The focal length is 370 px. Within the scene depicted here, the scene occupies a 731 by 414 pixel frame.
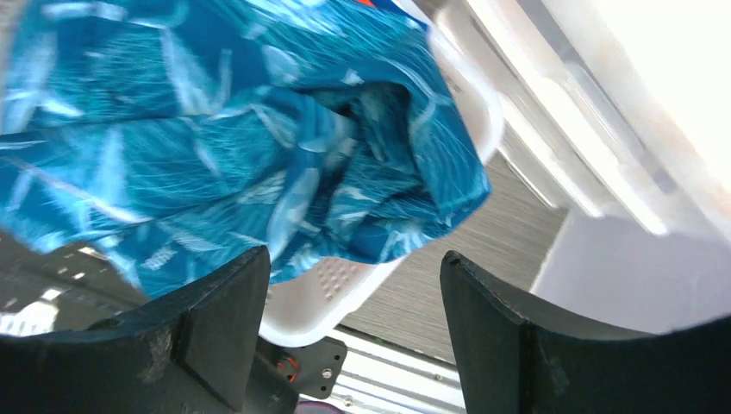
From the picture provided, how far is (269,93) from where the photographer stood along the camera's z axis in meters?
0.19

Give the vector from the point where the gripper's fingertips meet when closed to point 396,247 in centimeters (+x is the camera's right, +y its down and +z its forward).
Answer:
(2.7, 0.6, 10.3)

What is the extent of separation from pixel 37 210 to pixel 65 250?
0.21 meters

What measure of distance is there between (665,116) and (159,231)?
11.40 inches

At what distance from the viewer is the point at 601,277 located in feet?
1.26

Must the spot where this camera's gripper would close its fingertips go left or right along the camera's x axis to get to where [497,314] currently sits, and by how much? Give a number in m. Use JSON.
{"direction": "right", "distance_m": 0.036}

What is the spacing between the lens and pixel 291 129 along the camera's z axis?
19.7 cm

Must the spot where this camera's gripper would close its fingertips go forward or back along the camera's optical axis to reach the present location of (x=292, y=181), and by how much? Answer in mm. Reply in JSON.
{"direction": "forward", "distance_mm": 49}

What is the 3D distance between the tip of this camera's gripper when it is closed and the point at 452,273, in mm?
40

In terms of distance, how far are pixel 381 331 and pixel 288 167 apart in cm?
27.4

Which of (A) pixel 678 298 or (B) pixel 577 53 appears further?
(A) pixel 678 298

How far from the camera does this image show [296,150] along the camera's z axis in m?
0.19

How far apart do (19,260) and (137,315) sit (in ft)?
1.37

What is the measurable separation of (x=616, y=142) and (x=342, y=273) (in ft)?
0.72

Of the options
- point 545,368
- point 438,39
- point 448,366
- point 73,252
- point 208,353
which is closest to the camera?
point 545,368

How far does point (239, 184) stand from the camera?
21.9 centimetres

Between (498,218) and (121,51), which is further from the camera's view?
(498,218)

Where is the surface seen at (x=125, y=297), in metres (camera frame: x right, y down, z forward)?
(-0.247, 0.090, 0.387)

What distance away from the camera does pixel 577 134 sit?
26.4 centimetres

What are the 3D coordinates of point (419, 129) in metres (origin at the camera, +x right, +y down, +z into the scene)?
(0.030, -0.042, 0.192)

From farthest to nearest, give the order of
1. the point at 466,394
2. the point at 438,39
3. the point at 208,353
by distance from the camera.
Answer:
the point at 438,39 → the point at 466,394 → the point at 208,353

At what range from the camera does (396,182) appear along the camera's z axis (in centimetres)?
21.4

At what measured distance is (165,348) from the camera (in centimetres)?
7.2

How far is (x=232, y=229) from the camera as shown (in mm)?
225

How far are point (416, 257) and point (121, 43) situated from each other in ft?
1.03

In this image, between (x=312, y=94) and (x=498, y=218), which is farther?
(x=498, y=218)

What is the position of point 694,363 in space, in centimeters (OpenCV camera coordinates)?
(3.7, 1.7, 4.1)
